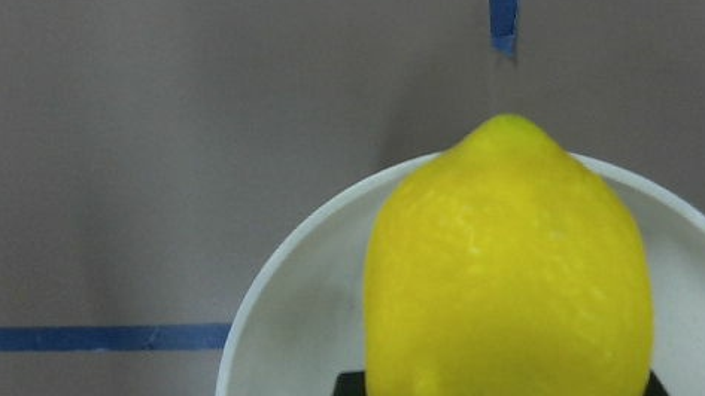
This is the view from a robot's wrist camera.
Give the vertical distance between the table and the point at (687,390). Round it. roughly 1 in
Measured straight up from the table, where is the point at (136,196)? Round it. roughly 0 in
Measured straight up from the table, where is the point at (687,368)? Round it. roughly 1 in
